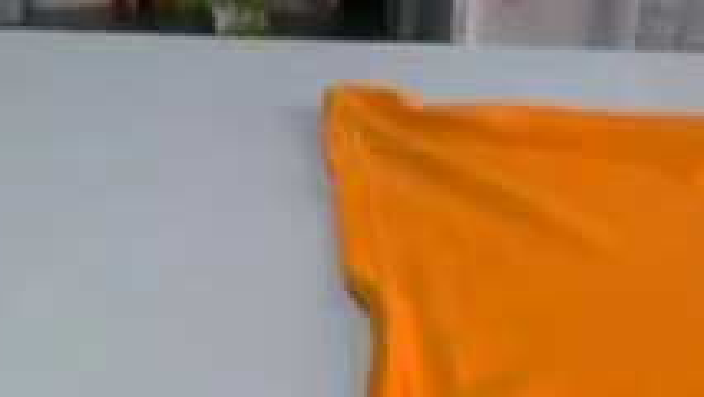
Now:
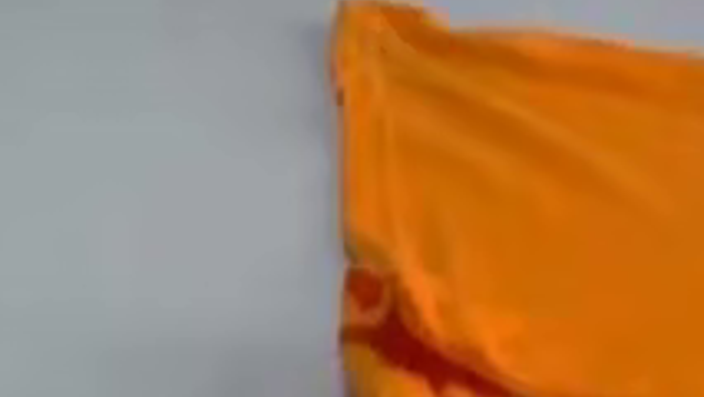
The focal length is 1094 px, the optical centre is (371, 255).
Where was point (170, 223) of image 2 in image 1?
[207, 343]
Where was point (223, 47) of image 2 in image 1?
[243, 173]
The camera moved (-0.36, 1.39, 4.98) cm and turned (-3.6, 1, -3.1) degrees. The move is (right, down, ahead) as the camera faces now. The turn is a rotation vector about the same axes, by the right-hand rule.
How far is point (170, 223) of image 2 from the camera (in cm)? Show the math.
Match in image 1: (207, 343)
Lens distortion: small
Corrected for the turn = (207, 343) rotated by (3.6, -1, 3.1) degrees = (185, 265)
Shift in y = 265 - 223 = 42 px
Pixels from centre = 265 - 255 = 10 px
Depth = (focal length * move down - pixels from centre * move ahead) / shift = (1094 * 1.39 - 10 * 4.98) / 42 = (1520.66 - 49.8) / 42 = 1470.86 / 42 = 35.0 cm
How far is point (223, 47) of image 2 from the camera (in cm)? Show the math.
Match in image 1: (243, 173)
Lens distortion: small
Corrected for the turn = (243, 173) rotated by (3.6, -1, 3.1) degrees = (229, 96)
Shift in y = 96 - 47 = 49 px
Pixels from centre = 96 - 255 = -159 px
Depth = (focal length * move down - pixels from centre * move ahead) / shift = (1094 * 1.39 - (-159) * 4.98) / 49 = (1520.66 - (-791.82)) / 49 = 2312.48 / 49 = 47.2 cm
